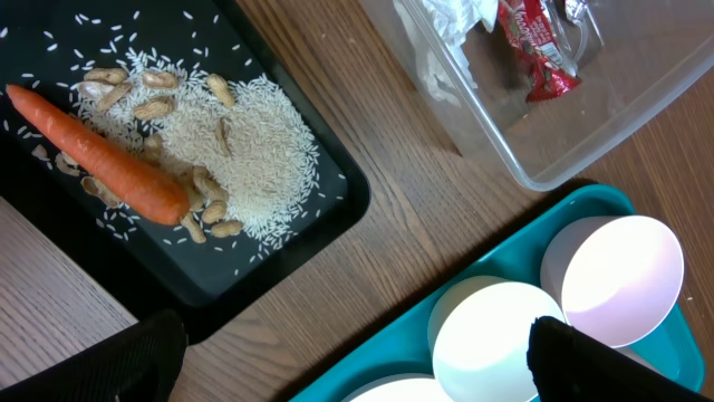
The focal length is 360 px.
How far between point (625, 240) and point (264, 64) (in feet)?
1.124

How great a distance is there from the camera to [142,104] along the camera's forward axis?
25.2 centimetres

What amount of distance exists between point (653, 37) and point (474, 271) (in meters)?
0.223

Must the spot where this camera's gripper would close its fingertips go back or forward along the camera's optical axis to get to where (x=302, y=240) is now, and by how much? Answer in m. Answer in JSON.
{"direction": "forward", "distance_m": 0.200}

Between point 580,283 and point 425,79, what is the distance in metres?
0.244

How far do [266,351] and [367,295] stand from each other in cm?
10.1

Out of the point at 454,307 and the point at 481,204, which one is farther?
the point at 481,204

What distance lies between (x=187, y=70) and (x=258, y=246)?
0.459ft

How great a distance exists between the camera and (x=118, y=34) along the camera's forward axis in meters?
0.245

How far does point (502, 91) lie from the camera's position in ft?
1.003

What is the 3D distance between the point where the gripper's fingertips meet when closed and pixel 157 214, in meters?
0.199

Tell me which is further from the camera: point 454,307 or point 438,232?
point 438,232

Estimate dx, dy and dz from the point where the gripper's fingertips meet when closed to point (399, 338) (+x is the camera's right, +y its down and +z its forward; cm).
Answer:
(3.9, 9.1, 23.5)

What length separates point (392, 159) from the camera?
30.1 cm

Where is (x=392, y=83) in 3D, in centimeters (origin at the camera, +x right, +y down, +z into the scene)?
(2.7, -9.5, 28.8)

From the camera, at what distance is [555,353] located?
8.4 cm

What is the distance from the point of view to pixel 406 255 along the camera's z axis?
32.0cm

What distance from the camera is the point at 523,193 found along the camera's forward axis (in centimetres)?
33.0

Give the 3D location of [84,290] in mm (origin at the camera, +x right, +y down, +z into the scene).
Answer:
(-212, 68, 277)

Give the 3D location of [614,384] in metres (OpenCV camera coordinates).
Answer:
(0.047, 0.033, 0.066)

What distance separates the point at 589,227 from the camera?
0.999 ft

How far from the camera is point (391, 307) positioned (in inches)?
12.92

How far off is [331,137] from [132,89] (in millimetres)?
143

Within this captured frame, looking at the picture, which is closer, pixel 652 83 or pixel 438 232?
pixel 652 83

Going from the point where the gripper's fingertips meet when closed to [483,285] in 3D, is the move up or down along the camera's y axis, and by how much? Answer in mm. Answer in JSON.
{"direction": "down", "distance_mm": 33}
